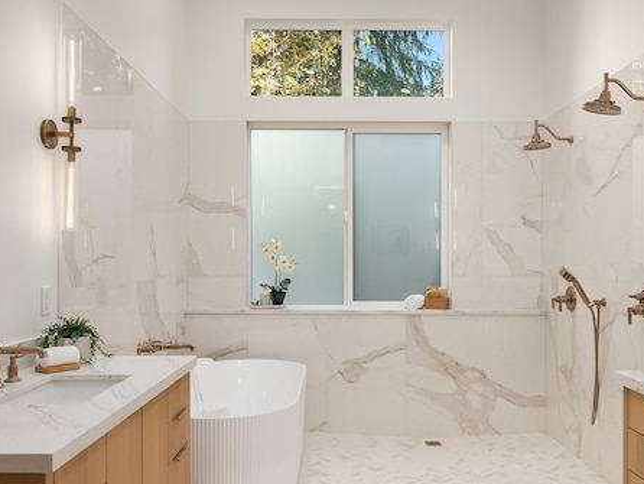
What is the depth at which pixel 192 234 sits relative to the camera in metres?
4.45

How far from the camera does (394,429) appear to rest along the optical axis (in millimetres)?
4375

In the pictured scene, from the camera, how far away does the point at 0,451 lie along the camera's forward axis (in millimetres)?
1227

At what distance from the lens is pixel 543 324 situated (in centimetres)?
436

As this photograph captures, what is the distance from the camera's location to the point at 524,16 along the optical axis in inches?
174

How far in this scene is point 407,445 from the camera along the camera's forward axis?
13.7 ft

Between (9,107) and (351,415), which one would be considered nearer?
(9,107)

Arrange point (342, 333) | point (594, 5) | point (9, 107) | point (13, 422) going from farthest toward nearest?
point (342, 333), point (594, 5), point (9, 107), point (13, 422)

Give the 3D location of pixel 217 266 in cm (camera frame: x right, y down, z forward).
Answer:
(-71, 16, 445)

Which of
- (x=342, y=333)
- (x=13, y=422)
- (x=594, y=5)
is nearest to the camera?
(x=13, y=422)

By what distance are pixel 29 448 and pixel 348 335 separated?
323 cm

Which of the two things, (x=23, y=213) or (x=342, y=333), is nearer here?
(x=23, y=213)

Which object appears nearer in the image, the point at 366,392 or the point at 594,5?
the point at 594,5

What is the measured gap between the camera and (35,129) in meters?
2.21

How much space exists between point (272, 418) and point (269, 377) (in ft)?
3.88

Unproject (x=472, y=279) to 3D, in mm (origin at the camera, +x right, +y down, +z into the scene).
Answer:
(1040, 256, 4424)

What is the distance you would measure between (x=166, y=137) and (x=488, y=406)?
2.73m

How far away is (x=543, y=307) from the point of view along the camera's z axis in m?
4.36

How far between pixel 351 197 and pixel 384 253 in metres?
0.47

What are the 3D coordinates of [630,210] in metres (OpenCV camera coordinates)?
(1.52, -0.16, 3.13)

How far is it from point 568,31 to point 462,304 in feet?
6.27

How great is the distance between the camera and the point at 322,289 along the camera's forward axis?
15.3 ft

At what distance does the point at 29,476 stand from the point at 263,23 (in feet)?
12.6
